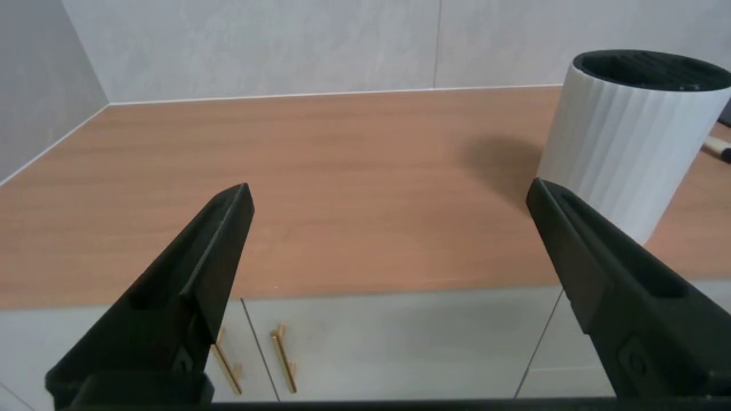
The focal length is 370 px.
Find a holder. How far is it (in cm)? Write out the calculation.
Location: (632, 133)
Opposite edges: (563, 87), (692, 161)
Span in the image = √((692 - 563)² + (161 - 87)²) = 149 px
Actual span ≈ 15.4 cm
Distance = focal length × actual span / span in the image = 370 × 15.4 / 149 = 38.2 cm
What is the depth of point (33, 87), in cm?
69.1
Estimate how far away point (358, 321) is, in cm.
47.7
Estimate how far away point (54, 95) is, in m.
0.734
